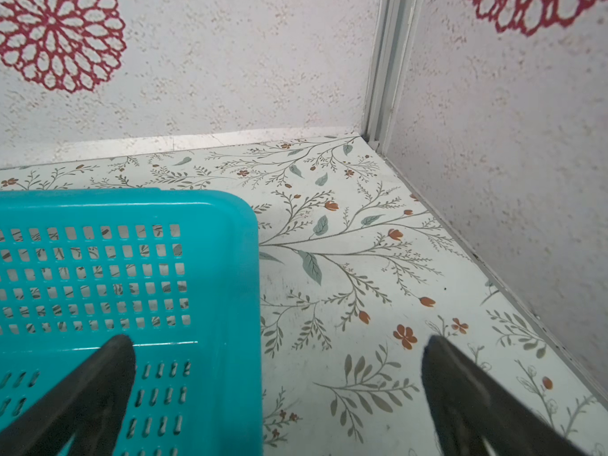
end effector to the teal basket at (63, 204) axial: 8.9 cm
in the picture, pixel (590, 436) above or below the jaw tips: below
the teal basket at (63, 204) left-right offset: left 12.8 cm
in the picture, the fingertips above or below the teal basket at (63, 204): below
